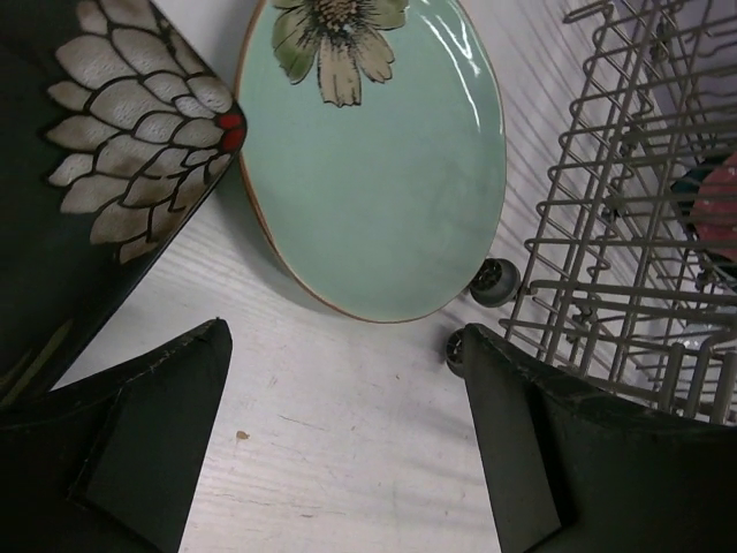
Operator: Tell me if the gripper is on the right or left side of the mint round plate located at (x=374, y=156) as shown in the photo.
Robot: left
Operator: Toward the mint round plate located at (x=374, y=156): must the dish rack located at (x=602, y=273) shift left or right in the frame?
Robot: left
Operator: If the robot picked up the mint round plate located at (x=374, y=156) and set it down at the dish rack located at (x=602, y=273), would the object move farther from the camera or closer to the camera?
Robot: farther
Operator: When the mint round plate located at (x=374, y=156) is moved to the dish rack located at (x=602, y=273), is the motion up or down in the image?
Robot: down
